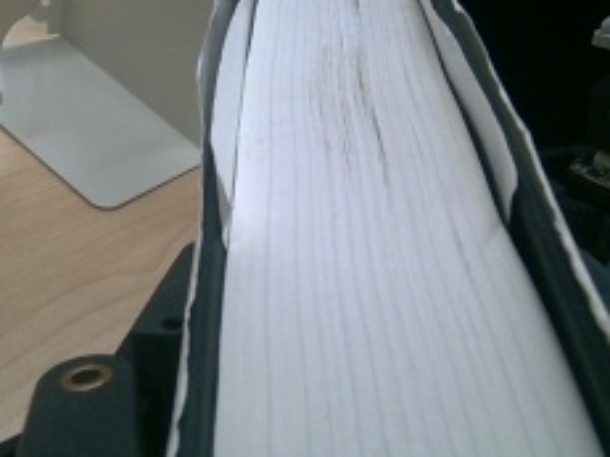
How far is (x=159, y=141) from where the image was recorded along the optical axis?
1.125 feet

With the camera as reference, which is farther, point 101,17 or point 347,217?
point 101,17

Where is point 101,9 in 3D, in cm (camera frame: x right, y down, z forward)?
(-12.0, -13.0, 34.3)

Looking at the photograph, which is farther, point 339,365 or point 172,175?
point 172,175

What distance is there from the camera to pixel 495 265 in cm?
8.5

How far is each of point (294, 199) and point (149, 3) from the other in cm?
27.0

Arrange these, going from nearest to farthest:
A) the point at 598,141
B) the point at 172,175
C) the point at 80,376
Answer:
the point at 80,376
the point at 598,141
the point at 172,175

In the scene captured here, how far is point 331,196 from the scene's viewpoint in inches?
3.83

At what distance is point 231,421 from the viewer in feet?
0.220

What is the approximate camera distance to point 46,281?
254mm

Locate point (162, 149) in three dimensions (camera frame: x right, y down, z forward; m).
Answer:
(-0.084, -0.046, 0.340)

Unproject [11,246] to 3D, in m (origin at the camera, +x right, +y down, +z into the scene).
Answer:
(-0.132, 0.008, 0.259)

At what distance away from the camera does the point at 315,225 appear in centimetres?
9.2

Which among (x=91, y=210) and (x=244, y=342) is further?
(x=91, y=210)

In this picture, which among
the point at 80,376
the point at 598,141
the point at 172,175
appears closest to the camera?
the point at 80,376

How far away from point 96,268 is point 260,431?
0.223 metres

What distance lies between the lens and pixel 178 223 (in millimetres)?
310

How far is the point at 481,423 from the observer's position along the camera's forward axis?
6.7 cm

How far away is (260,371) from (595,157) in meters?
0.211

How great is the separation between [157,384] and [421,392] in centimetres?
3.3

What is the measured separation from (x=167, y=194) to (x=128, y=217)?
3.1 centimetres

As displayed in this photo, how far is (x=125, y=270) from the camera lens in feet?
0.901

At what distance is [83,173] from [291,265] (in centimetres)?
24.7
